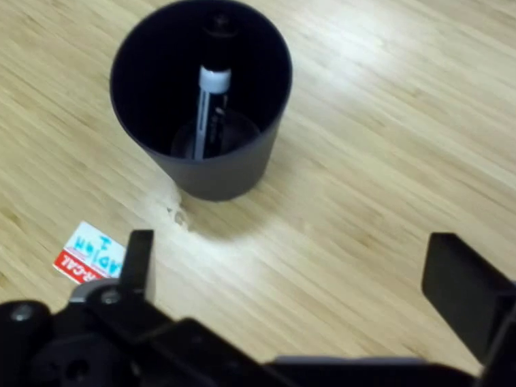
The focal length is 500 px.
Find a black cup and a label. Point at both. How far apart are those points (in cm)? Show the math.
Black cup: pixel (155, 68), depth ~ 27.4 cm
Label: pixel (88, 261), depth ~ 34.3 cm
Gap across the image ~ 12.7 cm
Depth gap = 34.3 - 27.4 = 6.9 cm
Total distance = sqrt(gap across the image**2 + depth gap**2) = sqrt(12.7**2 + 6.9**2) = 14.5 cm
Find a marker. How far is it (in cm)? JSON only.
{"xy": [218, 29], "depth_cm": 24.4}
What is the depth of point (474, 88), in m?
0.334
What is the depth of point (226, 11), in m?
0.241
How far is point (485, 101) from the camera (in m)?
0.331
